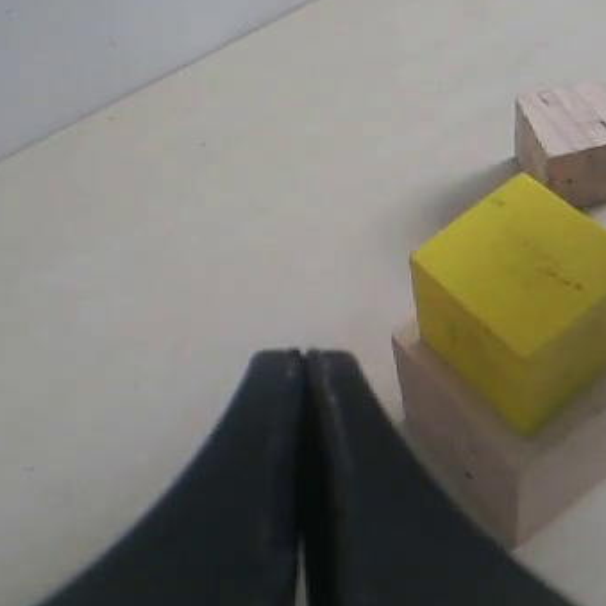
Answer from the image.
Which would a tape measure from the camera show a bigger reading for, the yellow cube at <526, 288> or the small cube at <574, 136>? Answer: the small cube
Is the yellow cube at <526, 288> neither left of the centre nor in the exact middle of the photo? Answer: yes
